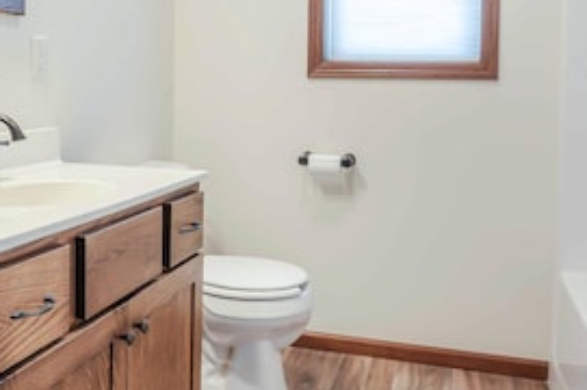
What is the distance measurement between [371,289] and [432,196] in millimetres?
451

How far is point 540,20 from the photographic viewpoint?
99.0 inches

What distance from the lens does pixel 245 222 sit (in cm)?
286

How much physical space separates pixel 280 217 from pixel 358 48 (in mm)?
771

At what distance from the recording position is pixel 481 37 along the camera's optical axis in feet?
8.39

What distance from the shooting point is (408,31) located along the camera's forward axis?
264cm

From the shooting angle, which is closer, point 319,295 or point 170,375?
point 170,375

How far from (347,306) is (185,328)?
1146 millimetres

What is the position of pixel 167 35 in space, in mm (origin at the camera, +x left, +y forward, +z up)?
(541, 2733, 683)

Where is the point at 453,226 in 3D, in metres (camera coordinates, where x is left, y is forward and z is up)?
(-0.61, 2.70, -0.11)

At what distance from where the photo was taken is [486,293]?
271cm

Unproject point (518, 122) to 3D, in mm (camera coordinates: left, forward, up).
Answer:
(-832, 2586, 284)

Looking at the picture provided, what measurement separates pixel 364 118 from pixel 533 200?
2.25 feet

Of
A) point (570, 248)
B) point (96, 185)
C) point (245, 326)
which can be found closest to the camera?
point (96, 185)

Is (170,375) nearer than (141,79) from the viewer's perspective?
Yes

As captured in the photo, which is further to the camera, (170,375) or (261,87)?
(261,87)

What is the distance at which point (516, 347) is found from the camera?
2.72 metres

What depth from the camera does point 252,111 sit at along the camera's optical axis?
2.79m

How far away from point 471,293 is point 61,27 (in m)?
1.82

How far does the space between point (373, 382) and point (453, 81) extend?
1171 mm

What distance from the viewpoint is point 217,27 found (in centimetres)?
277

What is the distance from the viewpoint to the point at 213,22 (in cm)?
277

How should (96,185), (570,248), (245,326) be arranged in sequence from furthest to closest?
(570,248), (245,326), (96,185)
